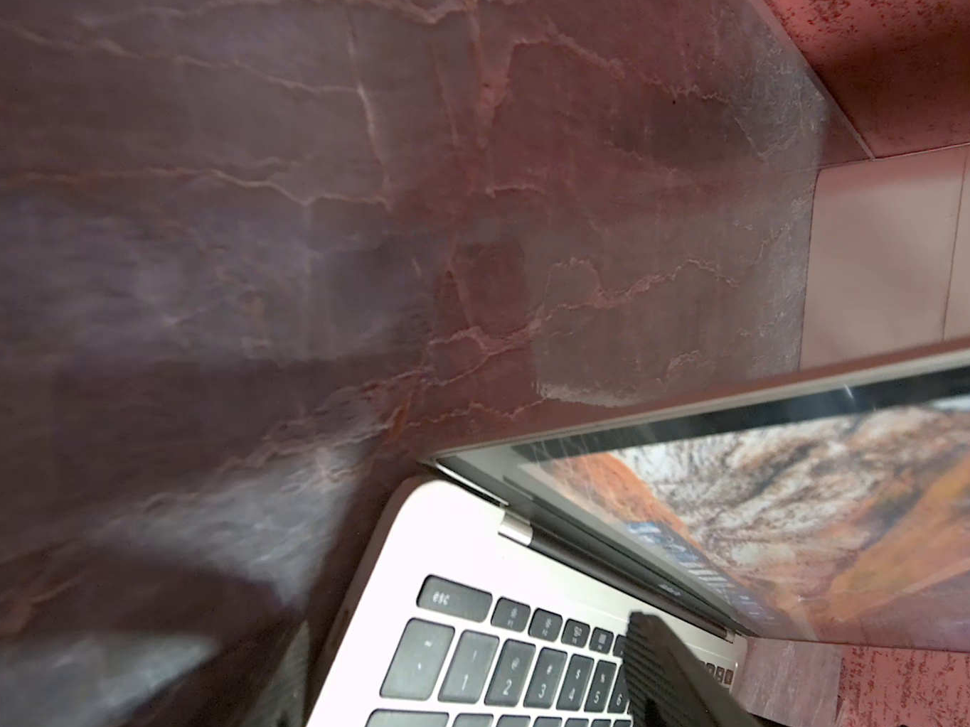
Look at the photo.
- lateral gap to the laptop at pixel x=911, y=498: 3.3 inches to the right
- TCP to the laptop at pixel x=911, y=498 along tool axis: 0.3 inches
